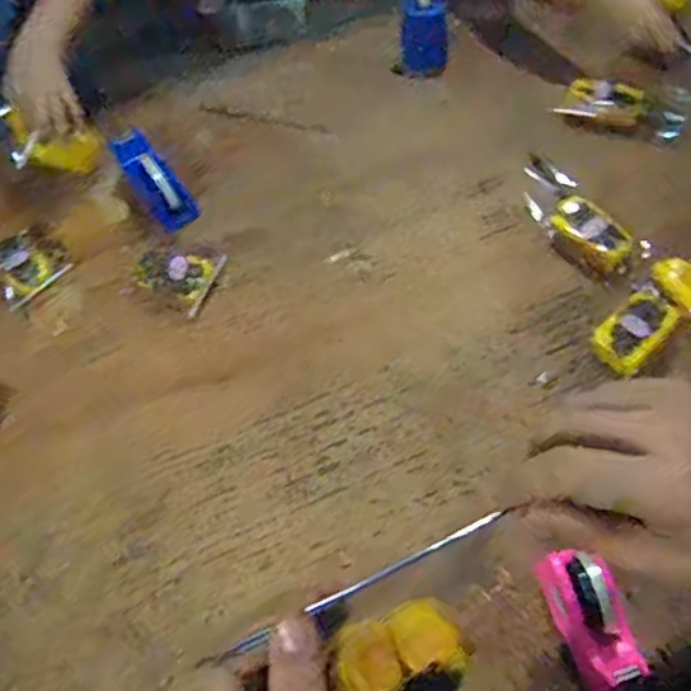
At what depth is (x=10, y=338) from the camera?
3.695 ft

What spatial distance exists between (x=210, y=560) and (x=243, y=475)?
4.81 inches

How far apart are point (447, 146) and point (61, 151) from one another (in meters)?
0.621

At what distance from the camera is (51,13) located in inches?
45.57

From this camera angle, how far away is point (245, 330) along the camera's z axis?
3.679 ft

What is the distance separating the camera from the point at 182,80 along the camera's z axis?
125.2 centimetres

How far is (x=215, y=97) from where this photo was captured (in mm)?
1259

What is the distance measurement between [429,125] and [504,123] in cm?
13.0

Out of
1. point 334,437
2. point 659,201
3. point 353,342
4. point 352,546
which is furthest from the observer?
point 659,201

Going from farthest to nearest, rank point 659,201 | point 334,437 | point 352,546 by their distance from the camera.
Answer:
point 659,201
point 334,437
point 352,546

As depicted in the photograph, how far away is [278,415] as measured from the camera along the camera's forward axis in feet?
3.433

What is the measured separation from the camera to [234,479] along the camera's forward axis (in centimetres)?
101.8

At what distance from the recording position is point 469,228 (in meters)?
1.150

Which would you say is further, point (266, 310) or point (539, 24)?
point (539, 24)

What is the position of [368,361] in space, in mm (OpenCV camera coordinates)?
(37, 24, 1073)

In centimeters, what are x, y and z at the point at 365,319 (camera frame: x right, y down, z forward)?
(3.3, -4.0, 111.5)

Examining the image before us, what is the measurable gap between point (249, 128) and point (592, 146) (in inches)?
23.32

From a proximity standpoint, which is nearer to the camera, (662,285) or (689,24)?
(662,285)

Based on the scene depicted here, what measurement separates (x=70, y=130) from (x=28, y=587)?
0.674 meters

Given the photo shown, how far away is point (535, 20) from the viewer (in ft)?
4.186

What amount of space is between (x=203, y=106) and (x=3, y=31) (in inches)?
12.20

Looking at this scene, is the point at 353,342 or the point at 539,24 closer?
the point at 353,342

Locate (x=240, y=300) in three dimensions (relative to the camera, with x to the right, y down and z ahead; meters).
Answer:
(-0.160, -0.070, 1.145)
